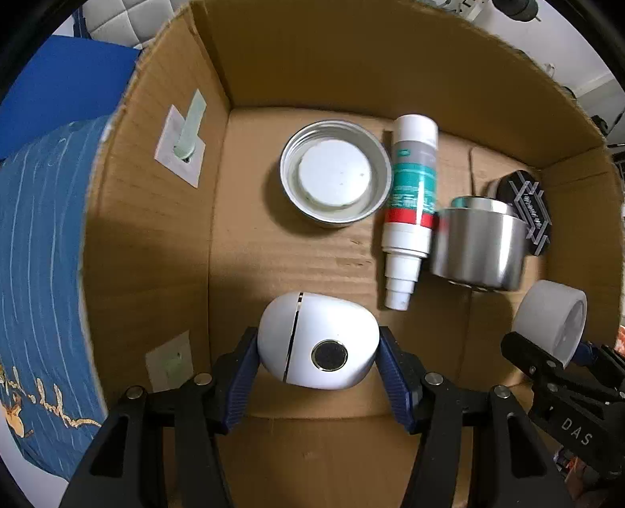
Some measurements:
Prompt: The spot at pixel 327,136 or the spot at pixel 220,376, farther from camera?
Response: the spot at pixel 327,136

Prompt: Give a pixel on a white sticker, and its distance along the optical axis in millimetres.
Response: 190,171, 115 millimetres

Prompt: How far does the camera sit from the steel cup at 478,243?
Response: 110 millimetres

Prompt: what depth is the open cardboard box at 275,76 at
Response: 124 millimetres

